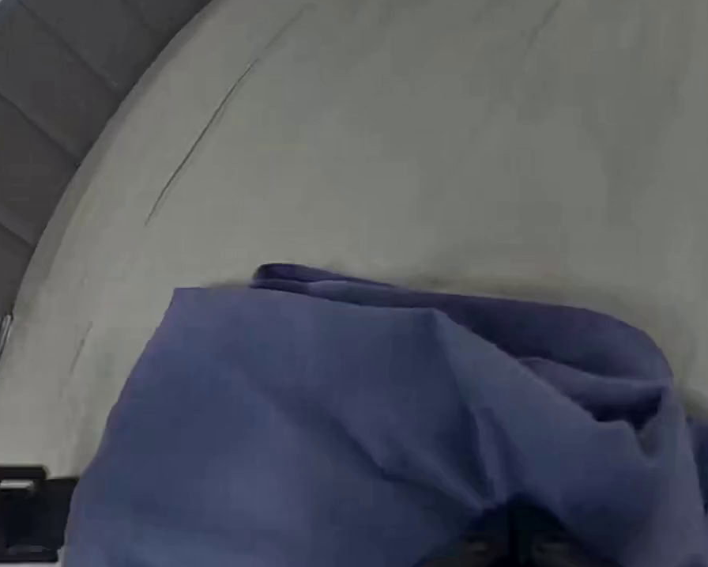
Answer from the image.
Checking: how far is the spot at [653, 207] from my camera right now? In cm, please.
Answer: Approximately 11.8 cm.
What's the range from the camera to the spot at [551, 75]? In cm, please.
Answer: Approximately 17.2 cm.
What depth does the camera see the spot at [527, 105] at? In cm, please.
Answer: Approximately 17.0 cm.
